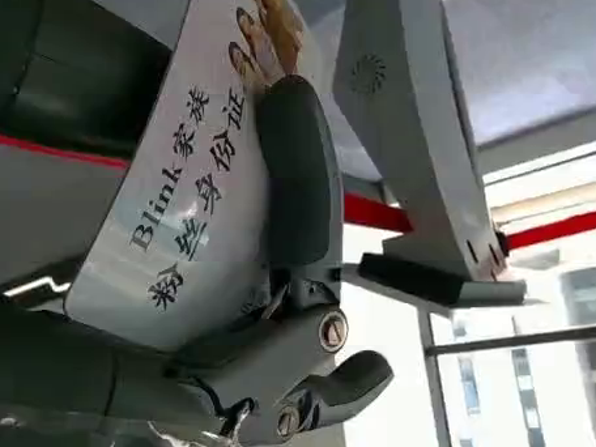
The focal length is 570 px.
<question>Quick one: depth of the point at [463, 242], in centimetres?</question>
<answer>I'd say 107.0 cm.</answer>
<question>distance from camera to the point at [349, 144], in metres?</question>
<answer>The point at [349, 144] sits about 2.992 m away.</answer>
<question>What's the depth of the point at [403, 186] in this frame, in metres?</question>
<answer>Roughly 1.133 m.</answer>
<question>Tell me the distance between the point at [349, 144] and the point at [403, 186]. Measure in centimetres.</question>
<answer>The distance is about 189.1 cm.</answer>
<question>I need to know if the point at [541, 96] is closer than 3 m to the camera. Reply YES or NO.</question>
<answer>YES</answer>
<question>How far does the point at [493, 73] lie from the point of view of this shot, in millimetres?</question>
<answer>The camera is 2316 mm from the point at [493, 73].</answer>
